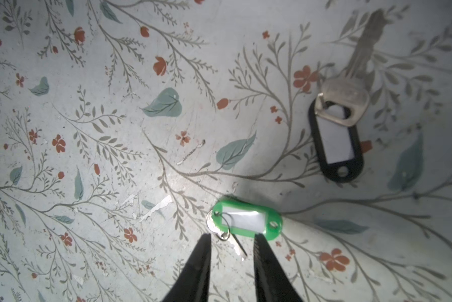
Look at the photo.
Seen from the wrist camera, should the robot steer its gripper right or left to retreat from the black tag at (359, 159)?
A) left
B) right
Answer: A
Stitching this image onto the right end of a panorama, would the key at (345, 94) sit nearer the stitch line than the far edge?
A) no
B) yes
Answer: A
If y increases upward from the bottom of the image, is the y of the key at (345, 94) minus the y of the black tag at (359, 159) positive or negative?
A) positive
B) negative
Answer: A
